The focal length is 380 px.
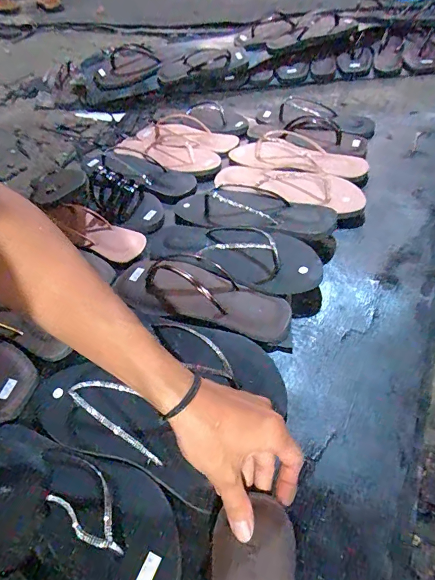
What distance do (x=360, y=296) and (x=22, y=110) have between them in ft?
3.159

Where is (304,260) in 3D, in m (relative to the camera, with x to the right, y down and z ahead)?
(0.116, -0.039, 0.504)

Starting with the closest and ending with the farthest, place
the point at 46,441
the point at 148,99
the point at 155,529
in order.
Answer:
the point at 155,529
the point at 46,441
the point at 148,99

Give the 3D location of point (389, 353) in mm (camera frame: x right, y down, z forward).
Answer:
(201, 75, 445)

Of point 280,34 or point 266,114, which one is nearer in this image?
point 266,114

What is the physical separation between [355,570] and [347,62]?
3.357ft

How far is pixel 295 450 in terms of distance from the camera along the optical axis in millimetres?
314

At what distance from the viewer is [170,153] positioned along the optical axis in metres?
0.768

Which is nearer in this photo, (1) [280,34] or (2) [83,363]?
(2) [83,363]

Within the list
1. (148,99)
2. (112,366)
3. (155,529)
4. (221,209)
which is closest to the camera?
(112,366)

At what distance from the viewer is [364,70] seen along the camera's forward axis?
3.094ft

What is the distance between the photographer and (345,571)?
0.310 metres

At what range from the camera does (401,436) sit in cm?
38.4

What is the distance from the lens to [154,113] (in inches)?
36.69

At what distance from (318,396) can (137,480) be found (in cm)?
20.7

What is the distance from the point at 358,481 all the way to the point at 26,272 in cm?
33.9

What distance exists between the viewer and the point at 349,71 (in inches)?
37.30

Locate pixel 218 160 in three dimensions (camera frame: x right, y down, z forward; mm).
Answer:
(2, -243, 717)

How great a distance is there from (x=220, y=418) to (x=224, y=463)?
0.035 m

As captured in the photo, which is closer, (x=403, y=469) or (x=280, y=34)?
(x=403, y=469)

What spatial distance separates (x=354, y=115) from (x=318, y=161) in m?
0.187

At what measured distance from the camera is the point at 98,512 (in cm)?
35.8

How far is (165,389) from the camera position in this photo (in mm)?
282
